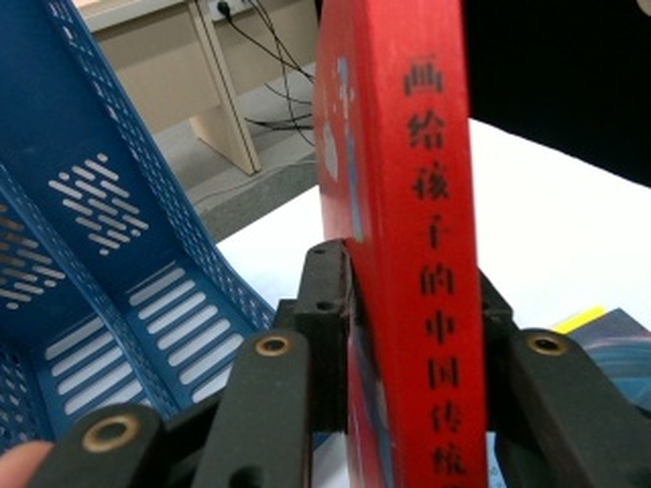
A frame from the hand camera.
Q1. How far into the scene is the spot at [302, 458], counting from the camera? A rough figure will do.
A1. 2 in

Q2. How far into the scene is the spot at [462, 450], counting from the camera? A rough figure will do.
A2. 2 in

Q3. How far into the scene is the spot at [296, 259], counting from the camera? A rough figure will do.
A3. 17 in

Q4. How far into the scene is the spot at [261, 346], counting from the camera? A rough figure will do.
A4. 3 in

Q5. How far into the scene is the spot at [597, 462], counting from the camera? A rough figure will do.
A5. 2 in

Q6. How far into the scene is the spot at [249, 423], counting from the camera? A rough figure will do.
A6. 2 in

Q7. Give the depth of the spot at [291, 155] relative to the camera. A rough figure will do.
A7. 76 in

